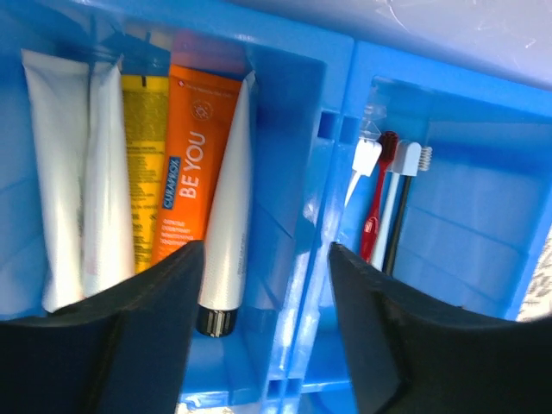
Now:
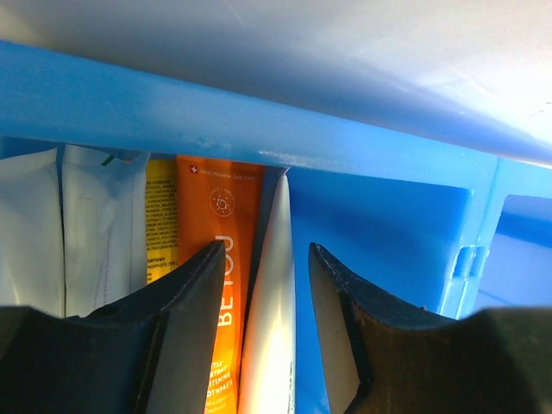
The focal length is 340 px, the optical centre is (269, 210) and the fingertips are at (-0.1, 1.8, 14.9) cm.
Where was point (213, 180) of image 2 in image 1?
[196, 93]
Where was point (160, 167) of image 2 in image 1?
[159, 83]
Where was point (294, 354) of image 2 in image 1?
[247, 229]
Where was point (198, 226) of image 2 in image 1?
[179, 125]
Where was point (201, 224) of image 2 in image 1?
[182, 123]
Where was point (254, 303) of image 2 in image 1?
[218, 187]
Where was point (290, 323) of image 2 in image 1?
[242, 205]
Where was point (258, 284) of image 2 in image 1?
[221, 173]
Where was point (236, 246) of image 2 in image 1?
[208, 143]
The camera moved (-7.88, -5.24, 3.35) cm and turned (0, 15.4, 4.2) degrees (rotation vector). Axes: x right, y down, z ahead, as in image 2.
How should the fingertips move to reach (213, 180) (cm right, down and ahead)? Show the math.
Same point in image 1: (196, 93)
Lens distortion: small
With the camera's turn undone = (196, 93) rotated by (0, -15.4, -4.2) degrees = (82, 90)
Disparity in x = 82 - 213 = -131 px
Pixels from centre = 82 - 269 = -187 px
Depth = (focal length × move right - pixels from centre × move ahead) / disparity = (340 × (-7.88) - (-187) × 3.35) / (-131) = (-2679.2 - (-626.45)) / (-131) = -2052.75 / (-131) = 15.7 cm
Right of the camera = (x - centre x) × depth / focal length = (213 - 269) × 15.7 / 340 = -2.6 cm
Down from the camera = (y - centre y) × depth / focal length = (180 - 210) × 15.7 / 340 = -1.4 cm
From the fingertips = (right, down, depth) - fingertips = (-2.6, -1.4, 15.7) - (-0.1, 1.8, 14.9) = (-2.5, -3.2, 0.8) cm
Between the fingers? no
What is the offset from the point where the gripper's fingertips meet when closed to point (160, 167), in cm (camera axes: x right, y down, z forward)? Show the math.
Same point in image 1: (159, 83)
Lens distortion: small
With the camera's turn undone = (159, 83) rotated by (0, -15.4, -4.2) degrees = (34, 78)
Disparity in x = 34 - 160 = -126 px
Pixels from centre = 34 - 269 = -235 px
Depth = (focal length × move right - pixels from centre × move ahead) / disparity = (340 × (-7.88) - (-235) × 3.35) / (-126) = (-2679.2 - (-787.25)) / (-126) = -1891.95 / (-126) = 15.0 cm
Right of the camera = (x - centre x) × depth / focal length = (160 - 269) × 15.0 / 340 = -4.8 cm
Down from the camera = (y - centre y) × depth / focal length = (167 - 210) × 15.0 / 340 = -1.9 cm
From the fingertips = (right, down, depth) - fingertips = (-4.8, -1.9, 15.0) - (-0.1, 1.8, 14.9) = (-4.7, -3.7, 0.1) cm
Between the fingers? no
